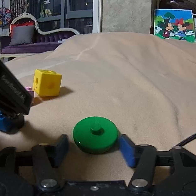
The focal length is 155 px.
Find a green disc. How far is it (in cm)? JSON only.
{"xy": [95, 137], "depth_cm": 13.6}
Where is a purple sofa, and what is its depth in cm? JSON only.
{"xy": [33, 45], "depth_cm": 172.3}
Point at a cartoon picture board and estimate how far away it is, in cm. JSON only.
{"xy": [174, 24], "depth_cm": 70.5}
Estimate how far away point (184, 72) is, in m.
0.438
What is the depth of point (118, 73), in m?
0.353
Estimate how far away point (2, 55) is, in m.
1.953
